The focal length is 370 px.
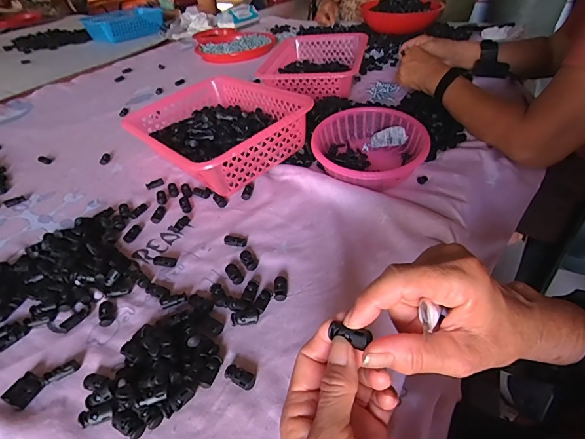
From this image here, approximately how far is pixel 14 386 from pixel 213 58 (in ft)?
3.004

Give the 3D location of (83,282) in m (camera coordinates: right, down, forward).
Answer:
(-0.238, 0.072, 0.441)

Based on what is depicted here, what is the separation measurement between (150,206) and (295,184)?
0.212m

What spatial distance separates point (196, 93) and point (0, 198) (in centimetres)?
35.3

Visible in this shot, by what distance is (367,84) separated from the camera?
81.3 centimetres

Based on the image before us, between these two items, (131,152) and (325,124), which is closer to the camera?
(325,124)

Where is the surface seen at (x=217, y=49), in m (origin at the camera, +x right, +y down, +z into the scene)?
(-0.210, -0.481, 1.063)

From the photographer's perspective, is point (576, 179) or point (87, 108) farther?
point (87, 108)

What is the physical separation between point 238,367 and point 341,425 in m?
0.158

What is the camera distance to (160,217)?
1.736ft

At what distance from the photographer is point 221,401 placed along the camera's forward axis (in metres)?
0.321

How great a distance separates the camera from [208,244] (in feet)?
1.558

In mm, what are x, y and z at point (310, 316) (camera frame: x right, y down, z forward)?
(19, 99, 379)

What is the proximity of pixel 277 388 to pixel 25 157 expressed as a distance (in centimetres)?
67.1

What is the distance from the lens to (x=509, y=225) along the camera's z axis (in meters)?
0.544

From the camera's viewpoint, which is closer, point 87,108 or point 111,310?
point 111,310

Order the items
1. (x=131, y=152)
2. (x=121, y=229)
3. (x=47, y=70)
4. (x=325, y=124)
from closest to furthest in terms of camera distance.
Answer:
(x=121, y=229) → (x=325, y=124) → (x=131, y=152) → (x=47, y=70)

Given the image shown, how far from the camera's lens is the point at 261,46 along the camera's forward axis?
1.059m

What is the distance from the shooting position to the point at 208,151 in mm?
549

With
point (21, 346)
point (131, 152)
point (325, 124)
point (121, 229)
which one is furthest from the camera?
point (131, 152)

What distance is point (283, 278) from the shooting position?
41.2cm

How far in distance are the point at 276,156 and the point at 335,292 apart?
0.243 m

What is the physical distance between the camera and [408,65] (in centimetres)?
68.7
